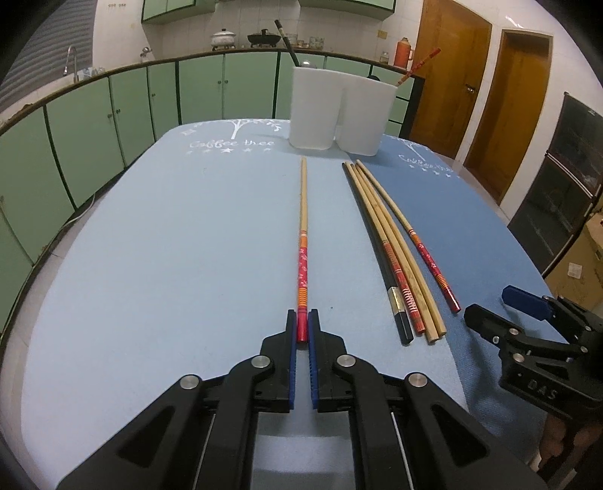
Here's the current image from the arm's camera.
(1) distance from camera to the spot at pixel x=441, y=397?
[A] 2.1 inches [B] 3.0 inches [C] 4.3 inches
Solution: A
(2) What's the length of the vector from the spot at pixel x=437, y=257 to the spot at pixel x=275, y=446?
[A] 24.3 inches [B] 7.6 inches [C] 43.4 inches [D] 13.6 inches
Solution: B
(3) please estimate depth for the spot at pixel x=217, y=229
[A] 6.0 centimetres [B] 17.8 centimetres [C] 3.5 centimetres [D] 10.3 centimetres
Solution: B
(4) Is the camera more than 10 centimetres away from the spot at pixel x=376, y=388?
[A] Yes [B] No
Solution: B
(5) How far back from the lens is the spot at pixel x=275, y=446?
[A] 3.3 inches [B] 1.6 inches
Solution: A
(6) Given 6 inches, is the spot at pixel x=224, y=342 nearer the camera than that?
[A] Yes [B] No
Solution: A
